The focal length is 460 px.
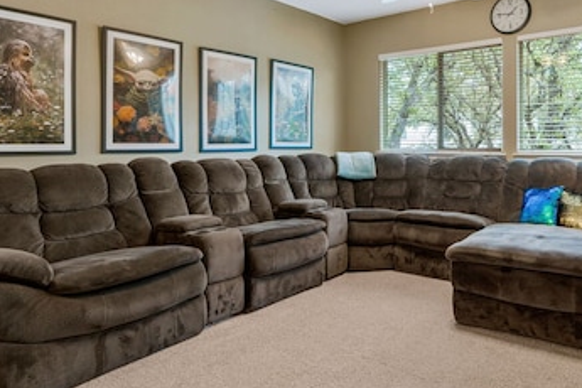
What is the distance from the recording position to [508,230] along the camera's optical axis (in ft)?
10.7

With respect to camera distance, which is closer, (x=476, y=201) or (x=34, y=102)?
(x=34, y=102)

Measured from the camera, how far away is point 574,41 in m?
3.89

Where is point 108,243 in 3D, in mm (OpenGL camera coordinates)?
(-1157, -302, -3208)

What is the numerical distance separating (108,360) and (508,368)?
2062 mm

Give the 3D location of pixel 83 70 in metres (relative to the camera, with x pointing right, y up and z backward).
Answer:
(-1.52, 0.94, -3.55)

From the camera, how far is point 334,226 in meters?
4.12

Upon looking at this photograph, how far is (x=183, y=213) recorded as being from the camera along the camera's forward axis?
11.9ft

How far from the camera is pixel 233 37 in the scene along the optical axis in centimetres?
452

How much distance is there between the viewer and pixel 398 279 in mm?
4047

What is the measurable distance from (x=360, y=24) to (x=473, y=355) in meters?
4.34

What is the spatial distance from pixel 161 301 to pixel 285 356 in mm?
765

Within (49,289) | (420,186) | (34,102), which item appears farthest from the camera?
(420,186)

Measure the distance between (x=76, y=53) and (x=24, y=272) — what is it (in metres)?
1.86

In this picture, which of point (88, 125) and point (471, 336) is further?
point (88, 125)

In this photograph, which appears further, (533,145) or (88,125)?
(533,145)

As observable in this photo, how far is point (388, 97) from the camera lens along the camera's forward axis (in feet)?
18.1

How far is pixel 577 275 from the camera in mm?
2441

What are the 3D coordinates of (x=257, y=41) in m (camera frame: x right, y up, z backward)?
(-0.33, 1.62, -4.74)

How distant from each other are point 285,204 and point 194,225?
3.50 feet

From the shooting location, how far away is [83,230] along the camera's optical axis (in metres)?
3.14

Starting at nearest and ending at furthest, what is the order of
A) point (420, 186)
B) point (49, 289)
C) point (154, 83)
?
1. point (49, 289)
2. point (154, 83)
3. point (420, 186)

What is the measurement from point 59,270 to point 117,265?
0.26 m
